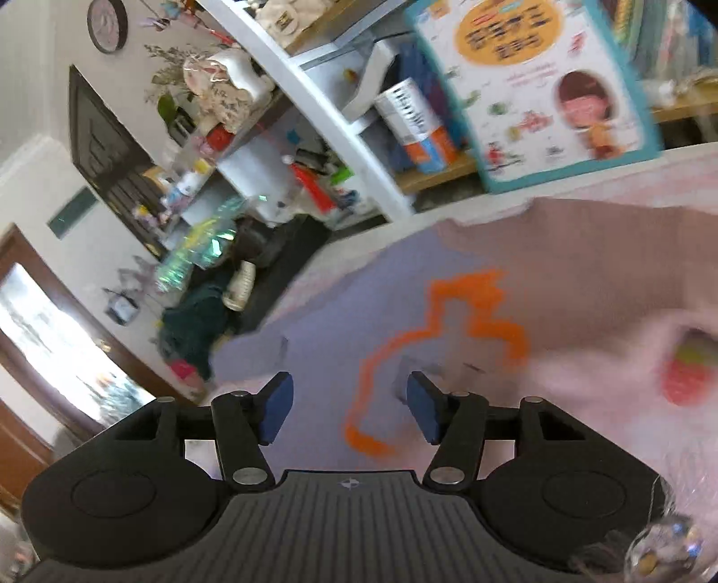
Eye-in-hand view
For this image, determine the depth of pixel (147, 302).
2277 mm
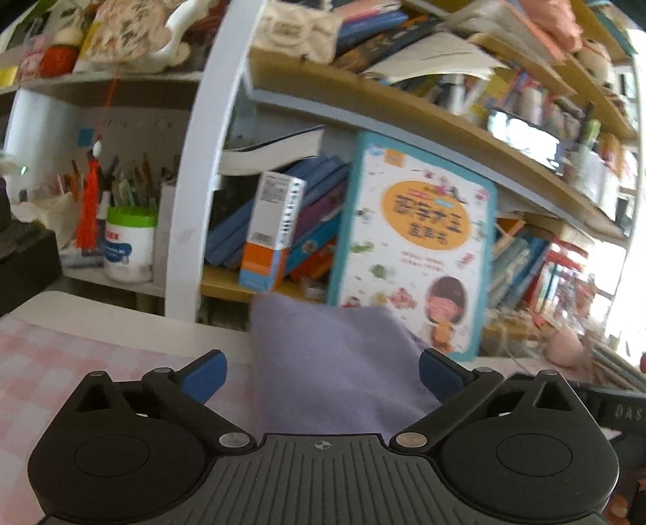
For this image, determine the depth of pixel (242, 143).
536 mm
